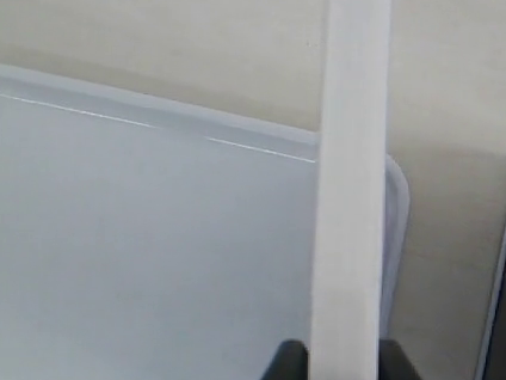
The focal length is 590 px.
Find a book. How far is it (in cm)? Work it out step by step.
Pixel: (351, 181)
Edge pixels: (314, 250), (382, 253)
Apparent span = √((382 - 314)² + (253 - 250)²) = 68 px
Actual span ≈ 1.1 cm
Depth = focal length · actual span / apparent span = 590 · 1.1 / 68 = 9.5 cm
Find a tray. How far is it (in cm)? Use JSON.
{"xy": [129, 277], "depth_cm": 31.0}
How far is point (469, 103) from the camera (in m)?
0.34
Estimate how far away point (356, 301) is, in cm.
9.3
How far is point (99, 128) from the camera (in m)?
0.32
